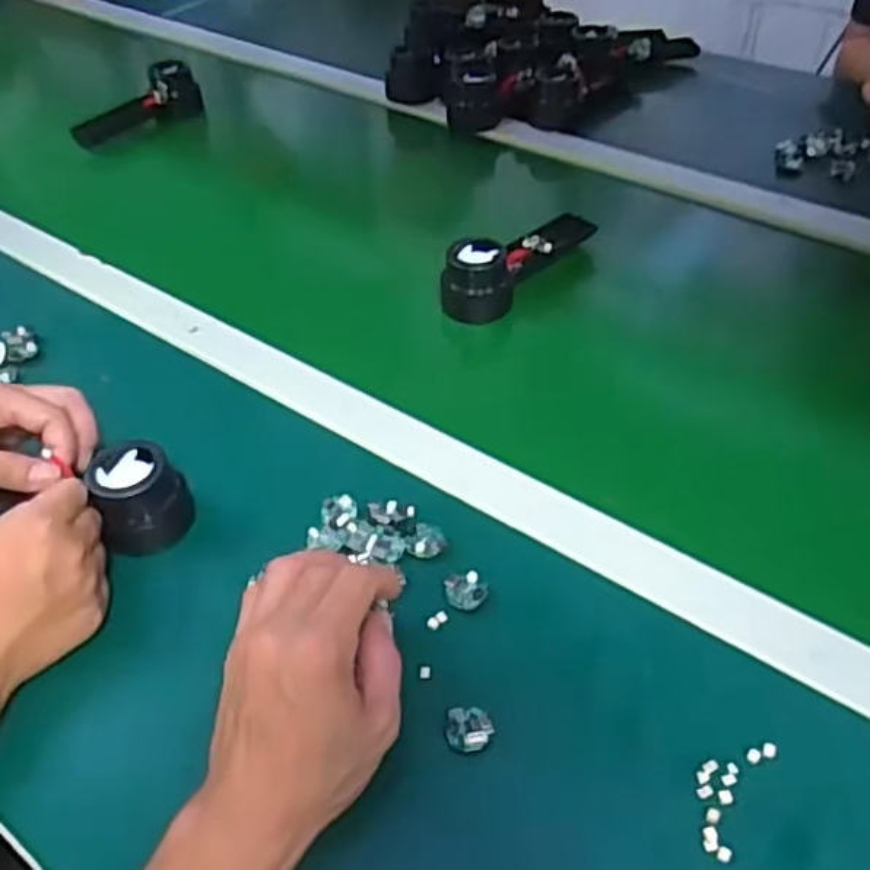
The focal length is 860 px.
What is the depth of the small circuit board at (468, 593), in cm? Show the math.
Opposite edges: (443, 591), (489, 591)
Real size ≈ 2.7 cm
Size in the image = 489 − 443 = 46 px
Depth = focal length × real size / size in the image = 860 × 2.7 / 46 = 50.5 cm
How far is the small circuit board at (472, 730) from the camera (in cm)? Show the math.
Opposite edges: (444, 730), (494, 730)
Real size ≈ 2.6 cm
Size in the image = 494 − 444 = 50 px
Depth = focal length × real size / size in the image = 860 × 2.6 / 50 = 44.7 cm
